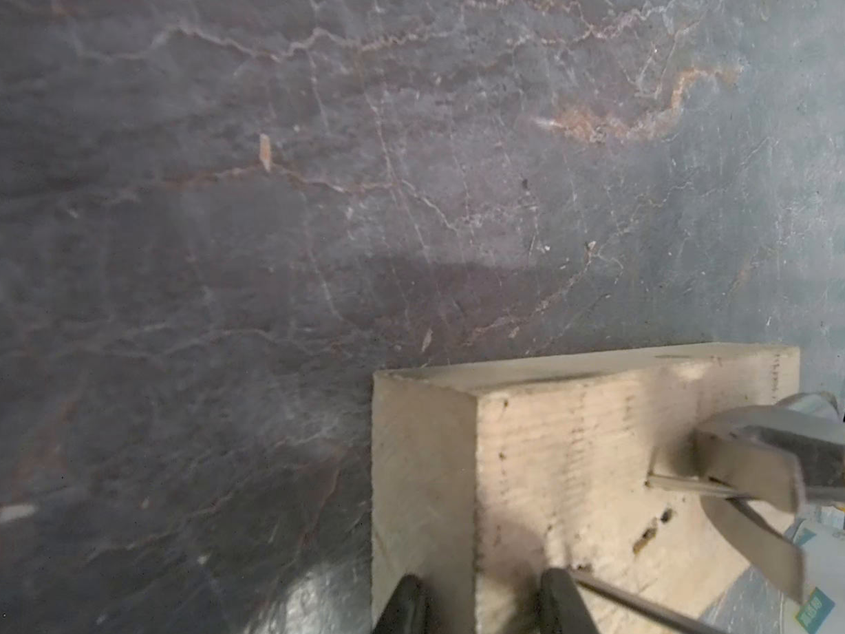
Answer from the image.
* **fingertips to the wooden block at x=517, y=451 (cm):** 3.2
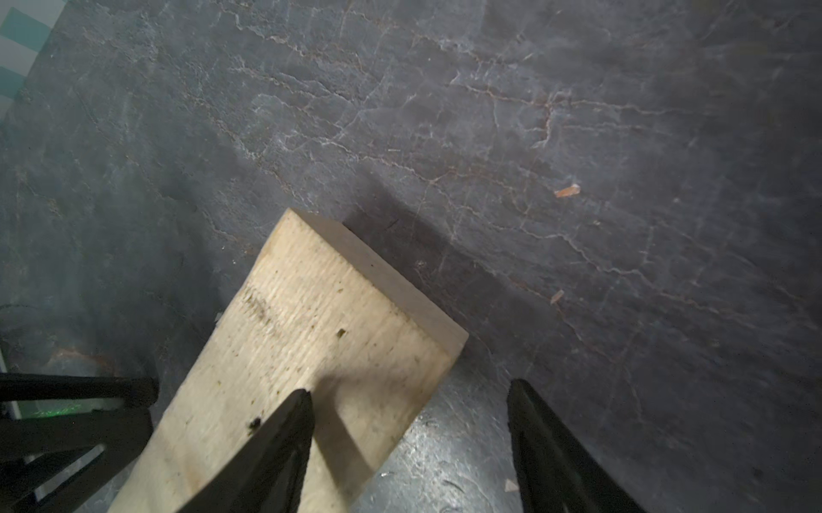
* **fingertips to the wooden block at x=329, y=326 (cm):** 4.0
